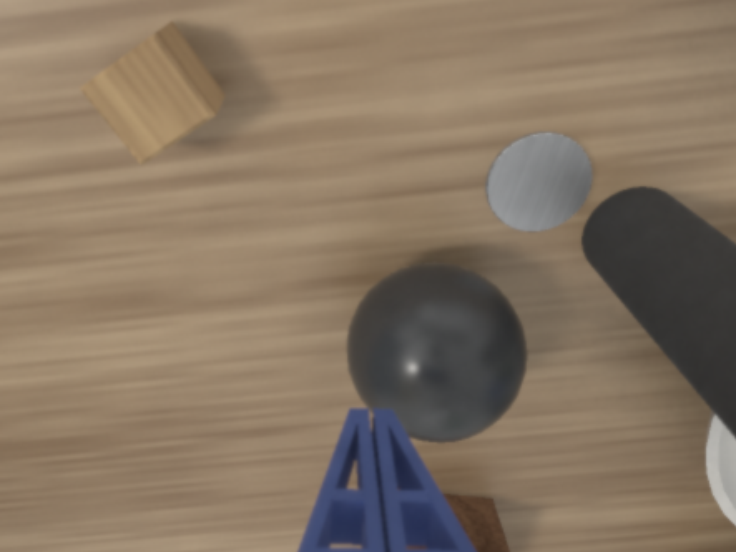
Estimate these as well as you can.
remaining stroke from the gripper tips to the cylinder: 15 mm
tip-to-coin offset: right: 45 mm / up: 26 mm / forward: 60 mm
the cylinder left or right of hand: right
